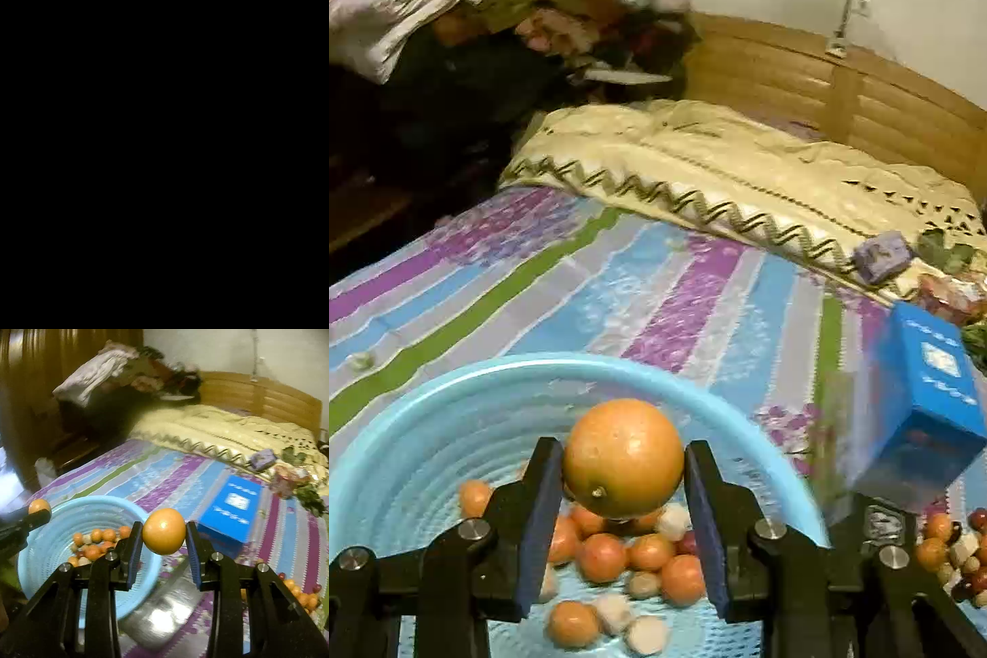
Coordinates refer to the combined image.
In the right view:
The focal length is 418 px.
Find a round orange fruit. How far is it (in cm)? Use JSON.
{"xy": [623, 458], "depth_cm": 10.9}
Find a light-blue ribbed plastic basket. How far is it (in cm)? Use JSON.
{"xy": [372, 477], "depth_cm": 25.6}
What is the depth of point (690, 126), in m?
1.191
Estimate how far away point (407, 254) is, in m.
0.660
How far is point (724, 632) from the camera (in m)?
0.266
